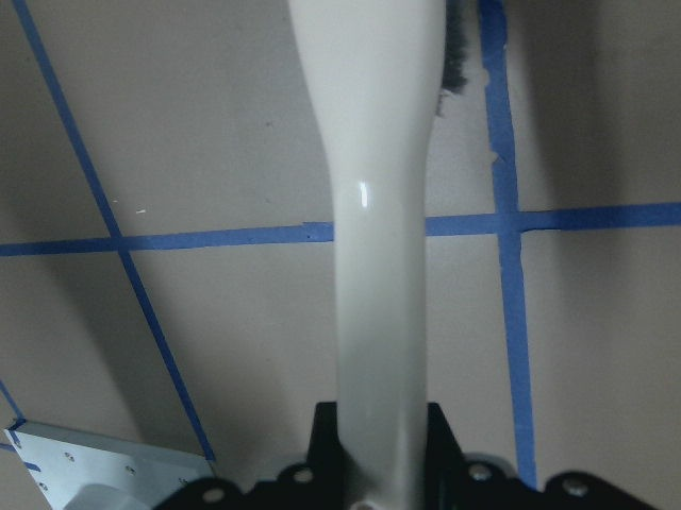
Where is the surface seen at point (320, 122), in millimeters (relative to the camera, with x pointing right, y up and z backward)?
(-6, 34, -126)

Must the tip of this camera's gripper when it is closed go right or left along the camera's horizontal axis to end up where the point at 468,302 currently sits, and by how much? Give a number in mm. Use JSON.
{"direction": "right", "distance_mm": 50}

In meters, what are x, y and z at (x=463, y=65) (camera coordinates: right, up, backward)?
(0.048, 0.075, -0.195)

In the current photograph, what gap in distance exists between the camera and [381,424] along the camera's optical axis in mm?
123

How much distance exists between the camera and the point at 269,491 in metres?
0.110

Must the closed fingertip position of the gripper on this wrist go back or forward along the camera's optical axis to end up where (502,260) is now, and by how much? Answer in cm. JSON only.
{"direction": "forward", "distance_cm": 6.6}

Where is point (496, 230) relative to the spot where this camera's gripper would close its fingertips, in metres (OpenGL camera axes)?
(0.057, 0.069, -0.061)

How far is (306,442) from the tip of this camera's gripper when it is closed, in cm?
19.4

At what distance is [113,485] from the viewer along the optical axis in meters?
0.447

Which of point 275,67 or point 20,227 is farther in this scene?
point 20,227

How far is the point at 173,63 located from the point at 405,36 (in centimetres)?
16.7

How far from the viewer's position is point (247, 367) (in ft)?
1.066

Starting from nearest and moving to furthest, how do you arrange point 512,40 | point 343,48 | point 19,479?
point 343,48 → point 512,40 → point 19,479

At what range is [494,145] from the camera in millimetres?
205

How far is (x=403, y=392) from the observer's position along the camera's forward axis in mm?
122

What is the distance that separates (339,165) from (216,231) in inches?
6.89

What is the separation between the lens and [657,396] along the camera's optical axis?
22.9 centimetres

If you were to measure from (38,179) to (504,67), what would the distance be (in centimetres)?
28.8

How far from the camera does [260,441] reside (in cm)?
35.7

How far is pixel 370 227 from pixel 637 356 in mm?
172

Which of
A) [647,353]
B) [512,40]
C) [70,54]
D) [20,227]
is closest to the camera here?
[512,40]

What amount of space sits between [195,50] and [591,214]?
0.193 m

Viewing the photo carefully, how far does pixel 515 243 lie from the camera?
221 mm

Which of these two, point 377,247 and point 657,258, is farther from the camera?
point 657,258

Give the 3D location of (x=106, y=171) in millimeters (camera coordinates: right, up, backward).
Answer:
(-139, 49, -292)

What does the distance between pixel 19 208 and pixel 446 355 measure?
0.982ft

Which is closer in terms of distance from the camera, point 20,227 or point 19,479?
point 20,227
